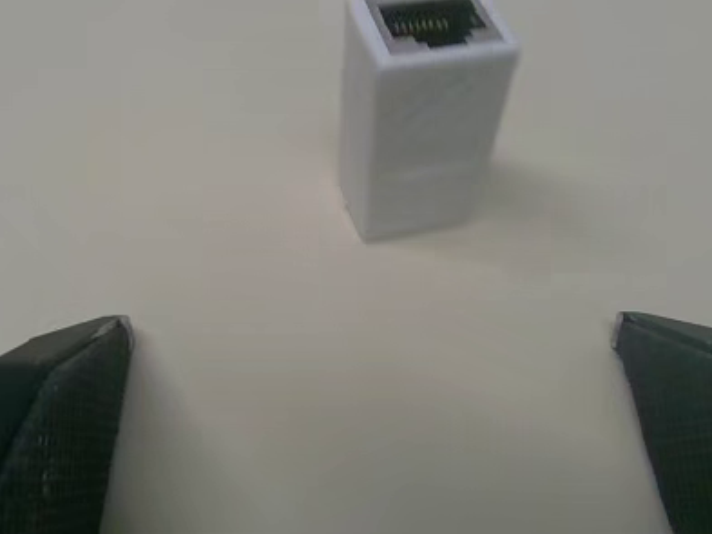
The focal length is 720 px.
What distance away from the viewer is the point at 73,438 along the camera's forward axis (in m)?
0.075

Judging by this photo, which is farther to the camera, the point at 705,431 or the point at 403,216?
the point at 403,216

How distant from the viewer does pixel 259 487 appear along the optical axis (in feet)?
0.300

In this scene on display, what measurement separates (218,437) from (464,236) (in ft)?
0.165

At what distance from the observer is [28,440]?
0.210ft

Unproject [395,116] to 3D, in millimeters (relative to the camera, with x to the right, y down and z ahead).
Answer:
(5, -20, 96)

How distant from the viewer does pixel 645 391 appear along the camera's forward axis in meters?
0.091

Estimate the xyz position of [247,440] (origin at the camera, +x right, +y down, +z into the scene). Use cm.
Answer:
(-1.5, 2.3, 9.5)

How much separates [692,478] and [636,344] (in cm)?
1.8

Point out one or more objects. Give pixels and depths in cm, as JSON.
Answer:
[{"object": "small white boxy plastic coupler", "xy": [428, 109], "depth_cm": 9.7}]

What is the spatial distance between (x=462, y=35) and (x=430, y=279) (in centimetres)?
3.6

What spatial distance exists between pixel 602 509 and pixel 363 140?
5.9cm

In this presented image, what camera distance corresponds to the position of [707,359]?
0.260 feet

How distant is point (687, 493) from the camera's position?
0.082 metres

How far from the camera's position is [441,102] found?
0.096 meters

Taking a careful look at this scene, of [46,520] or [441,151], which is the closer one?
[46,520]

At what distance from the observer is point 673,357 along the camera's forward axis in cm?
8.6
